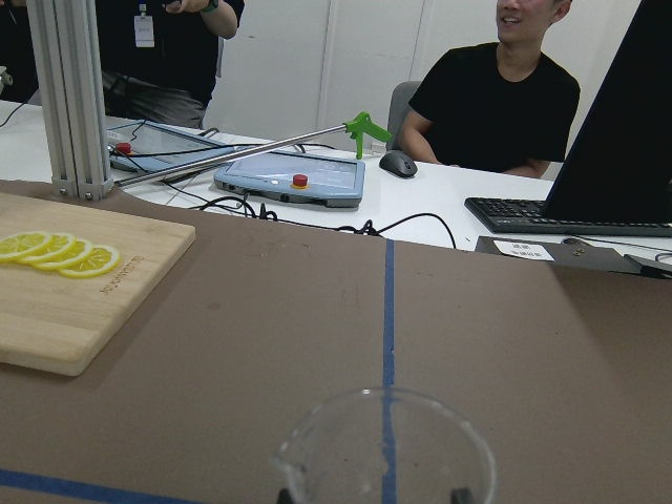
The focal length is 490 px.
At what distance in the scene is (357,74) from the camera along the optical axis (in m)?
2.343

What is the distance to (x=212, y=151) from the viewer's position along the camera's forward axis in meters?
1.050

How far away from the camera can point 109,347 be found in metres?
0.400

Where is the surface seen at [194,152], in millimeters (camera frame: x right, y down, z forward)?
(-303, -207, 1032)

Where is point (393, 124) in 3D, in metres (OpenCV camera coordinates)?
(0.199, -0.449, 1.728)

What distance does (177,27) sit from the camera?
1446 millimetres

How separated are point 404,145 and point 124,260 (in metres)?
1.215

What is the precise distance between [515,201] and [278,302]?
74.4cm

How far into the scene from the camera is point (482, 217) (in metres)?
0.981

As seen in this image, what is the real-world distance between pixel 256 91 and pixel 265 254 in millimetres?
2048

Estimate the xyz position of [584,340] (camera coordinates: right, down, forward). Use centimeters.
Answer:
(25.1, 9.2, 49.3)

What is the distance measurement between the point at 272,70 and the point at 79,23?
1.956 meters

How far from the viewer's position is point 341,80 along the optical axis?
93.10 inches

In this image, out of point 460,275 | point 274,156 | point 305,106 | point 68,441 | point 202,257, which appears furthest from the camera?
point 305,106

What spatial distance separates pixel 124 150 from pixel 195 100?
2.110 feet

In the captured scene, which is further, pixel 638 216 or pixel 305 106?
pixel 305 106

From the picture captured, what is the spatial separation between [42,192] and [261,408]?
1.447 feet

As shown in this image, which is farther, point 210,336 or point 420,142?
point 420,142

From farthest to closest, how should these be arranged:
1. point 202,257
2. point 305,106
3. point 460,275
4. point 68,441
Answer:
point 305,106 > point 460,275 > point 202,257 > point 68,441

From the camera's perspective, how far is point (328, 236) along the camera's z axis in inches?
24.40

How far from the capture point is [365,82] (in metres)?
2.358

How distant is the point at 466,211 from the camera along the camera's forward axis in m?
1.023

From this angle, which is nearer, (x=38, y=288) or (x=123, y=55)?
(x=38, y=288)
